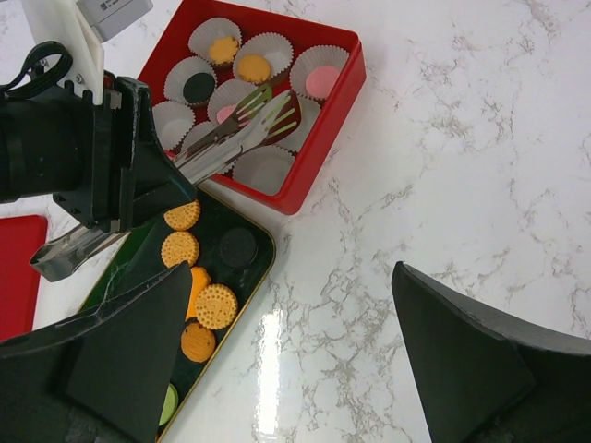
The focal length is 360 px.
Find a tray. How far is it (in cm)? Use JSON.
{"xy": [305, 34], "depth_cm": 41.8}
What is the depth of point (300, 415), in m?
0.36
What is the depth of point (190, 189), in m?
0.30
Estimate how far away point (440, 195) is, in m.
0.37
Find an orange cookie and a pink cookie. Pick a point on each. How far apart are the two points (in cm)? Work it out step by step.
Orange cookie: pixel (216, 309), depth ≈ 39.0 cm
Pink cookie: pixel (320, 80), depth ≈ 42.8 cm
Gap across the image ≈ 28.7 cm
Depth gap = 42.8 − 39.0 = 3.8 cm
Straight-line distance = √(gap across the image² + depth gap²) = √(28.7² + 3.8²) = 29.0 cm
